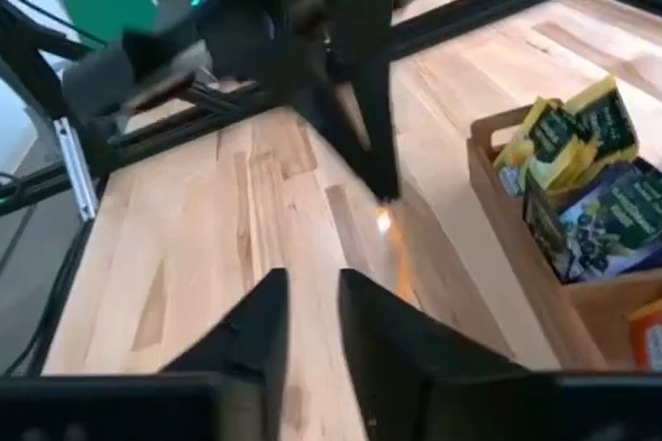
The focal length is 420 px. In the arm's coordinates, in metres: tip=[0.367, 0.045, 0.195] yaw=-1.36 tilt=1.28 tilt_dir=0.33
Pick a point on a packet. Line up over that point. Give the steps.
Packet: pixel (598, 107)
Spot straight below the gripper: below the image
Offset right in the image: about 0.177 m
Offset up in the image: about 0.195 m
Image right, in the arm's axes = (cos(yaw), sin(yaw)) = (cos(-1.36), sin(-1.36)) = (0.209, -0.978)
Image up, in the arm's axes = (-sin(yaw), cos(yaw)) = (0.978, 0.209)
Move = offset right * image right + offset up * image up = 0.177 * (0.209, -0.978) + 0.195 * (0.978, 0.209) = (0.228, -0.132) m
Target = tip + move = (0.367, 0.045) + (0.228, -0.132) = (0.595, -0.087) m
Distance to move = sqrt(0.228^2 + (-0.132)^2) = 0.263 m
Lined up before the move (within 0.02 m)? 0.263 >= 0.02, so no
